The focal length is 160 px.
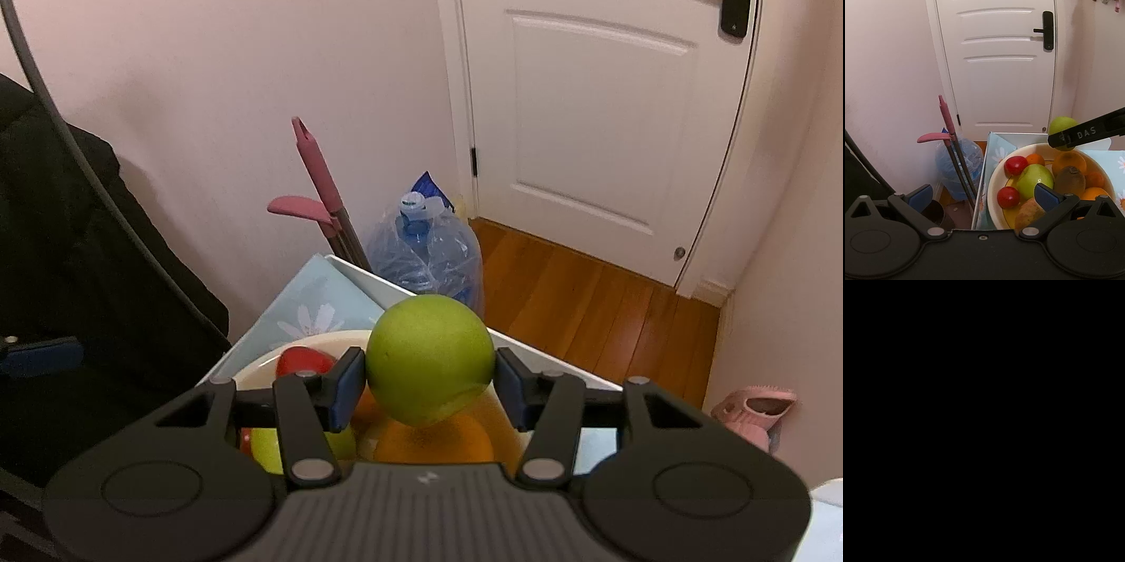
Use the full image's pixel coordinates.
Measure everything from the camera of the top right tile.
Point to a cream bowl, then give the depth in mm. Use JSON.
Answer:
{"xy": [994, 172], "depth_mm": 244}

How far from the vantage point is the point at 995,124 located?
4.529ft

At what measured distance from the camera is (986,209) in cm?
20.2

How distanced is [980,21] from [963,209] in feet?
4.082

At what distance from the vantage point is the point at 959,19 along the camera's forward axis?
84.5 centimetres

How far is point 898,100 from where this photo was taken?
68.0cm

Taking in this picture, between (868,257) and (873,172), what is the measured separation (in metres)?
0.354

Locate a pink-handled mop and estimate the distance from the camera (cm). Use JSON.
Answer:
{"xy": [948, 120], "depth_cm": 42.1}

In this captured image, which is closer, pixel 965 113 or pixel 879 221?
pixel 879 221

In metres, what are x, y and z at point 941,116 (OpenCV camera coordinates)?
(-0.332, -0.176, 1.179)

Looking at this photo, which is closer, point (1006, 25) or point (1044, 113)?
point (1006, 25)

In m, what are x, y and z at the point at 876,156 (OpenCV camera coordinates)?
(-0.440, 0.060, 0.547)

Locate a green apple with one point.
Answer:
[1034,179]

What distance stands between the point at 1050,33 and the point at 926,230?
1.145 meters

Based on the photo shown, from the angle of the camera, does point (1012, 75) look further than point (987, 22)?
Yes

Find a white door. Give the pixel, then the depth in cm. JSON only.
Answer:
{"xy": [997, 64], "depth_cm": 103.7}

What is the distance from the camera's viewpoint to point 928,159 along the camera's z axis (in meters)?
0.996

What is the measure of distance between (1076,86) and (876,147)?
1310 millimetres

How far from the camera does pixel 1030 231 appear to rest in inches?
2.30

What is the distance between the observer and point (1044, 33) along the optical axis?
2.687 ft

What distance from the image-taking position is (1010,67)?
3.400 ft
